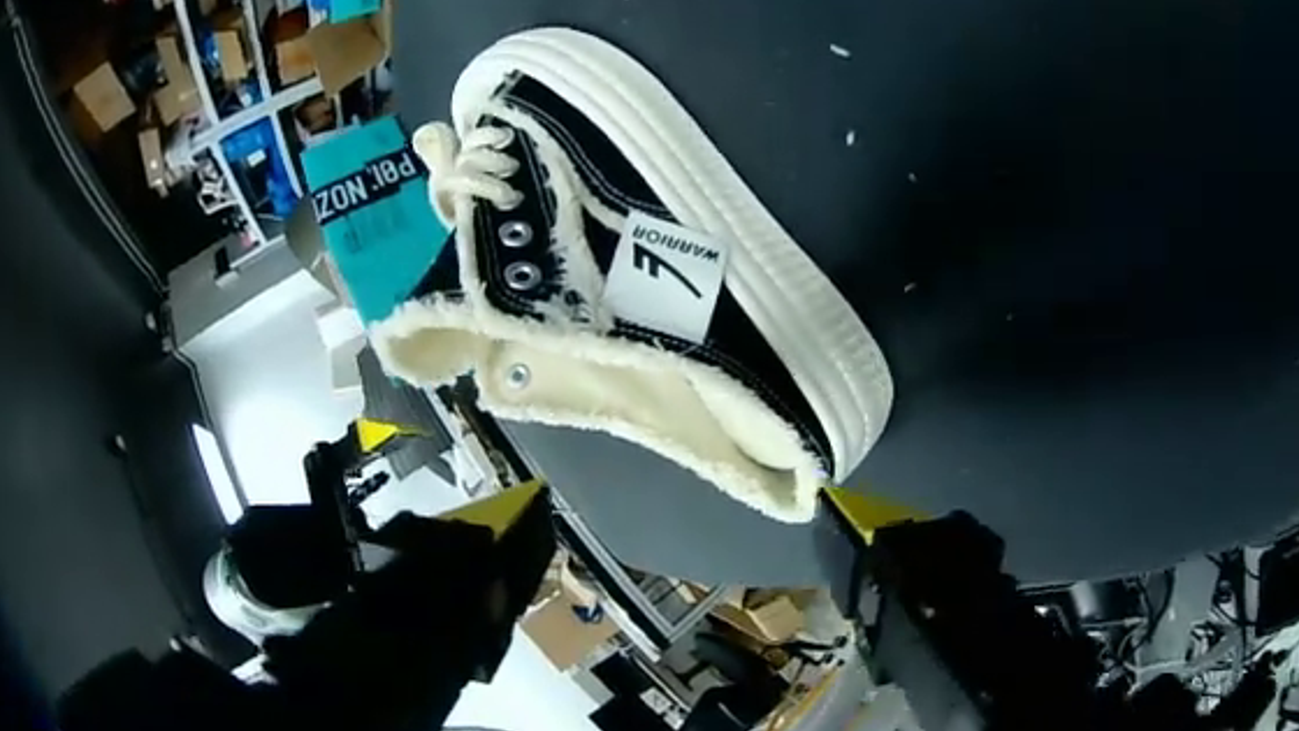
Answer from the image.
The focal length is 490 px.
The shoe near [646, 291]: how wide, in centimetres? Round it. 12 centimetres.
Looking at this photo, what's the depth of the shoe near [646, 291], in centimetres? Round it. 15 centimetres.
